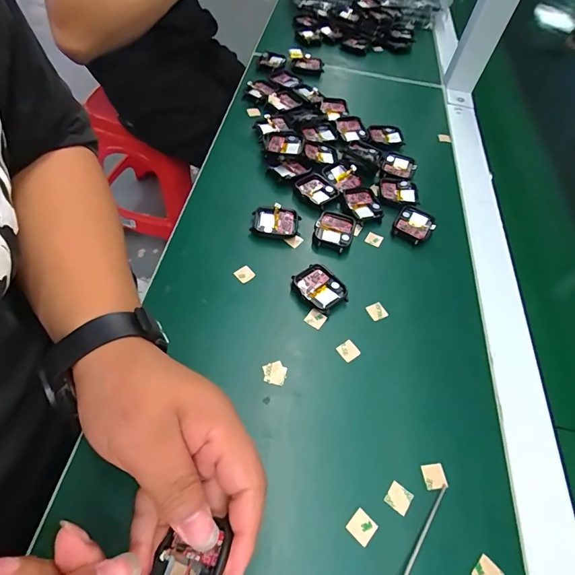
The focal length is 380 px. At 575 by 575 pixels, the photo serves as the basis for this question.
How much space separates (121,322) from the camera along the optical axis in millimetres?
237

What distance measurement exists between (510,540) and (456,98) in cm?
54.9

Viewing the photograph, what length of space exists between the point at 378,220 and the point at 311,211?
0.071m

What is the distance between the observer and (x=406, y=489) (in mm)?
255

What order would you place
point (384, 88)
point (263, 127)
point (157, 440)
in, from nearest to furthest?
1. point (157, 440)
2. point (263, 127)
3. point (384, 88)

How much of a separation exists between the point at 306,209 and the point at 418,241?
0.120 metres

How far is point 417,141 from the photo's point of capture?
1.765 ft

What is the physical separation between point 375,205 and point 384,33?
1.254 feet

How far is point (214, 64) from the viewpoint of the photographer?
2.776 feet

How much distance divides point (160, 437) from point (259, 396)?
0.104 meters

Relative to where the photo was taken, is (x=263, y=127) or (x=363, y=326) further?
(x=263, y=127)

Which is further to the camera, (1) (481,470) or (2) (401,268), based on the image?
(2) (401,268)

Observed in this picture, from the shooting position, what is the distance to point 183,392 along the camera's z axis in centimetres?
20.5

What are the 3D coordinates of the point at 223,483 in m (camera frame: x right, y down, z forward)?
(-0.034, 0.104, 0.200)

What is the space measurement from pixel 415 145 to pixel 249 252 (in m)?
0.336

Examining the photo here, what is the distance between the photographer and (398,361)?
0.315 m

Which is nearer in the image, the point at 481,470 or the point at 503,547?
the point at 503,547

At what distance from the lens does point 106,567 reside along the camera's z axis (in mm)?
177

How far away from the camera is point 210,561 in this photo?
0.186 meters

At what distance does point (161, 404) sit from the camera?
0.643 feet

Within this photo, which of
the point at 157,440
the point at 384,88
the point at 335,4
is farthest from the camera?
the point at 335,4

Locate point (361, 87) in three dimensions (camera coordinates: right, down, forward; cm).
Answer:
(11.4, -30.9, 58.2)

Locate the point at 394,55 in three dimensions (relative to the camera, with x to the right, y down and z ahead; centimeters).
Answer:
(18.0, -38.8, 62.8)
